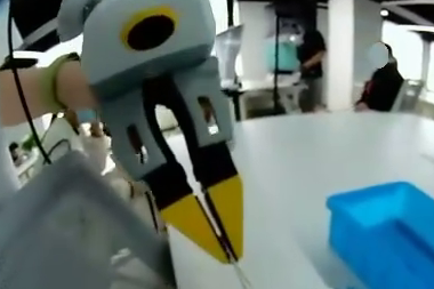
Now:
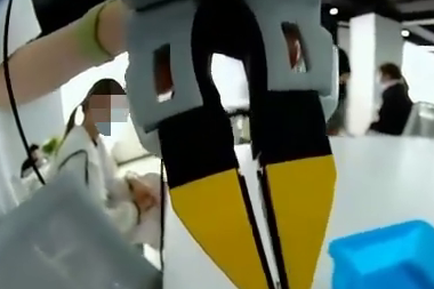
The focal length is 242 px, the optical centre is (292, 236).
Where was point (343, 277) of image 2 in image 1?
[340, 228]
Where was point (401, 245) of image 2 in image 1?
[389, 202]
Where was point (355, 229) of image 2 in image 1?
[345, 192]
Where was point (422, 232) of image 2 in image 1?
[406, 191]
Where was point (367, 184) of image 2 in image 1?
[352, 154]
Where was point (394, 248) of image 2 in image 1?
[383, 205]
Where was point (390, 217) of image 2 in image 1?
[375, 182]
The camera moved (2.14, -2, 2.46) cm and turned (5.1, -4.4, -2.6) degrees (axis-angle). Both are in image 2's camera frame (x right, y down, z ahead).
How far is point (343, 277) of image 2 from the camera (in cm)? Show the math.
In image 1: (340, 228)
Lens distortion: small
Without the rotation = (340, 228) rotated by (-5.1, 4.4, 2.6) degrees = (360, 252)
Parallax in y = 252 - 277 = -25 px
Pixels from centre = 252 - 236 = 16 px
Depth = (focal length * move down - pixels from centre * move ahead) / parallax = (242 * (-2) - 16 * 2.46) / (-25) = (-484 - 39.36) / (-25) = -523.36 / (-25) = 20.9 cm
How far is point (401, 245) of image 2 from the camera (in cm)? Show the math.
In image 1: (389, 202)
Lens distortion: too large to triangulate
Depth ≈ 23.8 cm
